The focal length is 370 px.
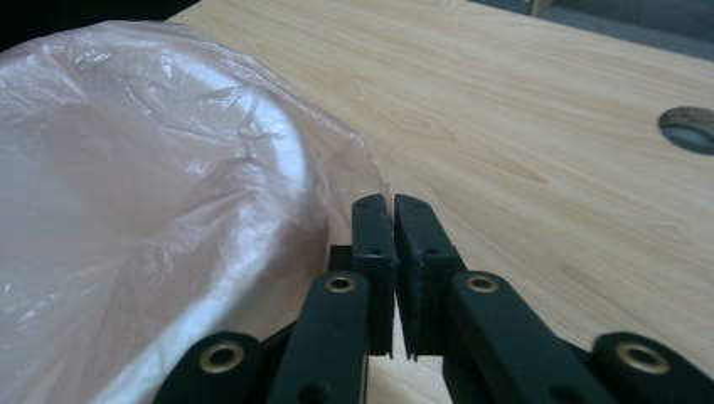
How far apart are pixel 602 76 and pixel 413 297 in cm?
32.1

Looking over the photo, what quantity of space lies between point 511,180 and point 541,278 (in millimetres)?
73

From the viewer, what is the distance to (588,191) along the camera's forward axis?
24.1cm

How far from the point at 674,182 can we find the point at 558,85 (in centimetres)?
11.5

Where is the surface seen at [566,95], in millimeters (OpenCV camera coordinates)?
(172, -88, 295)

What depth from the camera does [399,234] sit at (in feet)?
0.311

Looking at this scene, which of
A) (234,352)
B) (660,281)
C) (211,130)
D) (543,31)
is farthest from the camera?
(543,31)

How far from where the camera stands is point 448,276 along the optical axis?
3.10 inches

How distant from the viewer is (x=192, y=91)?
17.3cm

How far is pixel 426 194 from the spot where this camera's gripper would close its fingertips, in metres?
0.151

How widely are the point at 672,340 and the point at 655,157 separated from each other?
129 millimetres

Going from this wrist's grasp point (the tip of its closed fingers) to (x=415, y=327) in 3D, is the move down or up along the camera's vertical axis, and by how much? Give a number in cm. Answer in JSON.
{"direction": "down", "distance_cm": 1.9}

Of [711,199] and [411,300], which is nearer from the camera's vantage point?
[411,300]

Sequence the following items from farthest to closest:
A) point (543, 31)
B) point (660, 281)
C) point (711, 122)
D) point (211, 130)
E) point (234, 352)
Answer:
point (543, 31)
point (711, 122)
point (660, 281)
point (211, 130)
point (234, 352)

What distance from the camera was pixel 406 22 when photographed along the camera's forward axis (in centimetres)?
38.9

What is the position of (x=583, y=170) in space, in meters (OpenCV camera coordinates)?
(0.158, -0.022, 0.251)

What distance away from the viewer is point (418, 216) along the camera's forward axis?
0.097 meters

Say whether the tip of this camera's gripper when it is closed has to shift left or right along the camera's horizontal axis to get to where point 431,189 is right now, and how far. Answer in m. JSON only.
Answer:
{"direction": "right", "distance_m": 0.045}

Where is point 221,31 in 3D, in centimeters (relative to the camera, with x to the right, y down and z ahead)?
(-15.9, -20.4, 43.1)

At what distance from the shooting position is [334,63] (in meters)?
0.364

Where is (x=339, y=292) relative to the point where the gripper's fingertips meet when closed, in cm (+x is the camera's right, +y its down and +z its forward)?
(-1.2, 0.8, -4.4)

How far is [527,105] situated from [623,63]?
3.87 inches

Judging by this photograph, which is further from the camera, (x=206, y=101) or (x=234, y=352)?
(x=206, y=101)

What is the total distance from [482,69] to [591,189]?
147 millimetres

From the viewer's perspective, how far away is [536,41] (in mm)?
341

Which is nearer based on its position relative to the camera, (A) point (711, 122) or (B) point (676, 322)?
(B) point (676, 322)

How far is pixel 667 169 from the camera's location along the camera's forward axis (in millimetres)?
243
